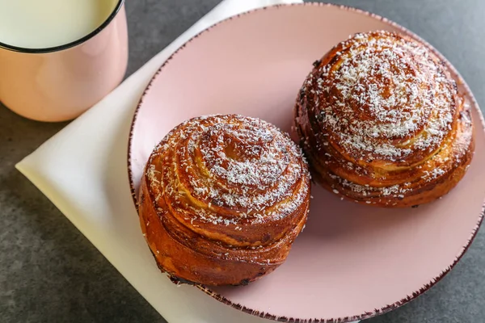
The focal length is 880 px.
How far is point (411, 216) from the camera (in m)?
0.52
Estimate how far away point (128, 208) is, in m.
0.52
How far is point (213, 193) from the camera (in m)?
0.46
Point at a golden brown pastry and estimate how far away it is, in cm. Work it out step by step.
Pixel: (384, 122)
Edges: (321, 59), (450, 188)
Span in the image = sqrt((450 - 321)^2 + (188 - 59)^2) = 182 px
Real span ≈ 10.2 cm
Distance = focal length * real span / span in the image = 880 * 10.2 / 182 = 49.3 cm
